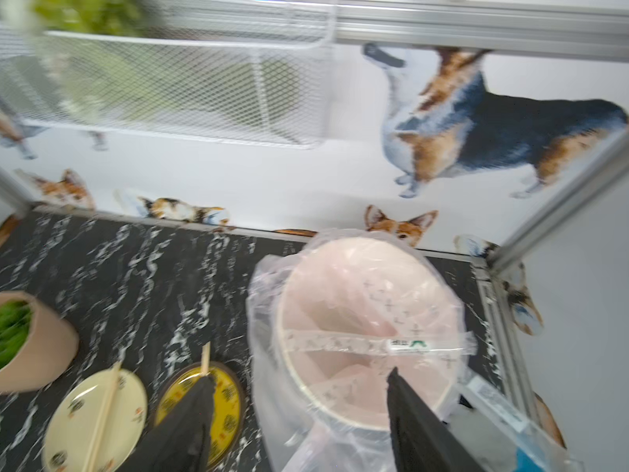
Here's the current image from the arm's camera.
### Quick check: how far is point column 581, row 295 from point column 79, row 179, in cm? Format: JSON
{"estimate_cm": 102.4}

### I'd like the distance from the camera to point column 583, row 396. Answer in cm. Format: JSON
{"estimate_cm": 43.8}

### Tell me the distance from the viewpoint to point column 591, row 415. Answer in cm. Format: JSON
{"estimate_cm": 42.4}

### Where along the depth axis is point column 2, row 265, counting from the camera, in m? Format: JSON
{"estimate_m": 0.548}

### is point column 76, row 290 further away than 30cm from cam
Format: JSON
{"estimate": true}

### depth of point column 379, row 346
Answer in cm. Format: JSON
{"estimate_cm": 29.4}

